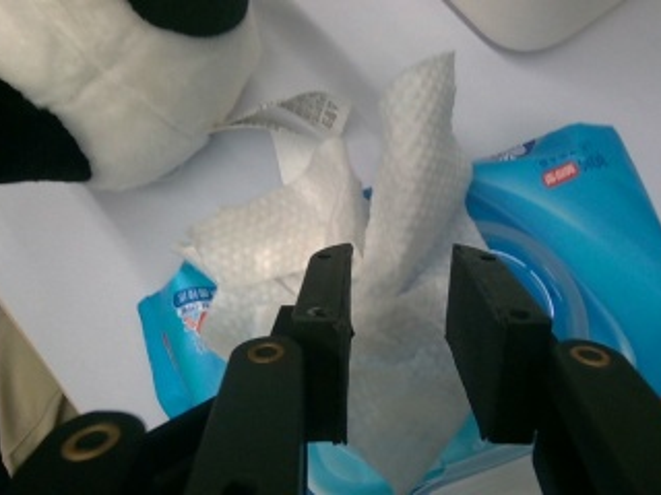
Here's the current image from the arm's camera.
The spot at pixel column 531, row 124 lies at roughly 23.3 centimetres from the camera.
The spot at pixel column 27, row 434 is at a depth of 35.3 centimetres.
Of the spot at pixel column 366, row 29 and the spot at pixel column 5, row 159, the more distant from the viewpoint is the spot at pixel column 366, row 29.
Of the spot at pixel column 7, row 401 and the spot at pixel column 91, row 110, the camera is farther from the spot at pixel column 7, row 401.
